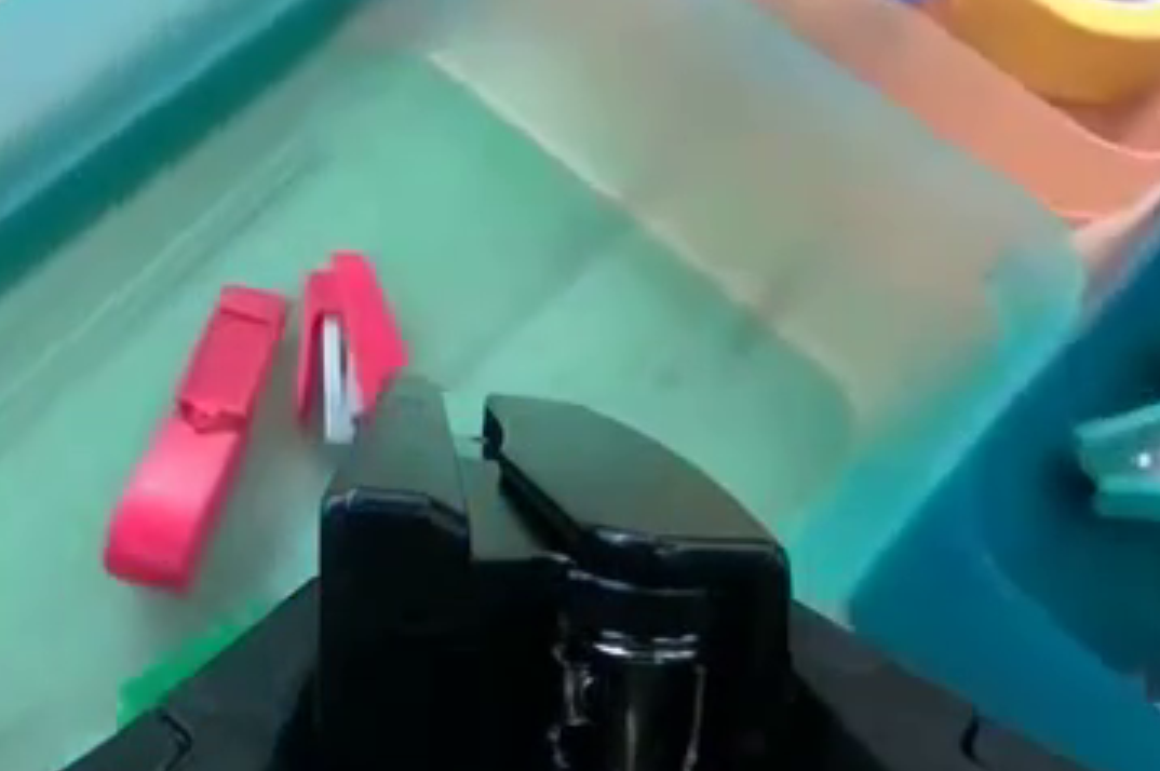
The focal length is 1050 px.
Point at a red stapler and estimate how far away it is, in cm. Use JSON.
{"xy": [163, 516], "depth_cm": 21.1}
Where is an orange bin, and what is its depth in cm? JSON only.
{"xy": [1093, 160], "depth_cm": 19.8}
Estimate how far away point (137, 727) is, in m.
0.074
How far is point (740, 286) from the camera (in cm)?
26.1
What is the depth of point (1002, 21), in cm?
27.9
